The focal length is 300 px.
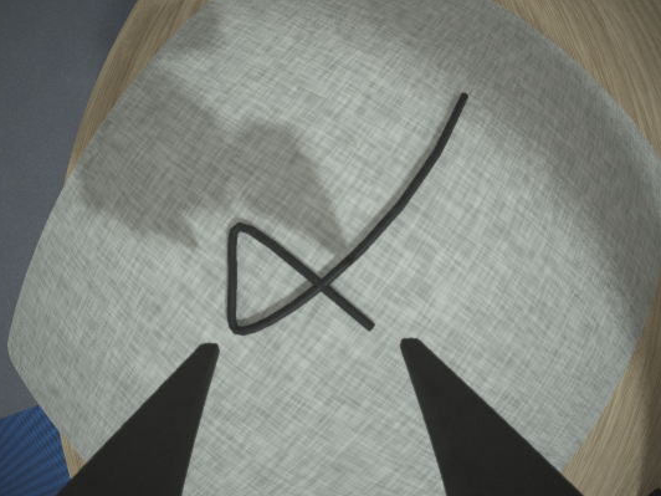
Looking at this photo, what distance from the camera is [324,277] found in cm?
14.4

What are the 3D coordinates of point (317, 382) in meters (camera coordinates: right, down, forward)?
(-0.006, 0.069, 0.145)

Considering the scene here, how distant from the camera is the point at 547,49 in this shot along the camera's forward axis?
156mm

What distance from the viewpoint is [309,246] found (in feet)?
0.492

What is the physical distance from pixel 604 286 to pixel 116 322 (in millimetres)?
319

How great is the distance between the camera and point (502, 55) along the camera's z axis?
6.15 inches

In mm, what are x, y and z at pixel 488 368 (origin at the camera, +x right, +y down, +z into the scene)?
(89, 67, 143)

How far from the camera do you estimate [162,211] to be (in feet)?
0.503

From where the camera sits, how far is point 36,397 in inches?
5.75

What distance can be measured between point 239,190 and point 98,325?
0.426 ft

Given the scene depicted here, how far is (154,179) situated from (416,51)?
0.182m

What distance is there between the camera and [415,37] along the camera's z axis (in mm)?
158

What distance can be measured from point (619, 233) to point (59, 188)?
28.91 inches

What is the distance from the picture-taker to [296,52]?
6.25 inches

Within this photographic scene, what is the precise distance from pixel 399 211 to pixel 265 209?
68 millimetres

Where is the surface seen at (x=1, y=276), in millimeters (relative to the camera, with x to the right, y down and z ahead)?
(-505, 52, 260)

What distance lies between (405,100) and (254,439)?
8.33 inches

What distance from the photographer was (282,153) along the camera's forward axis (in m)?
0.154
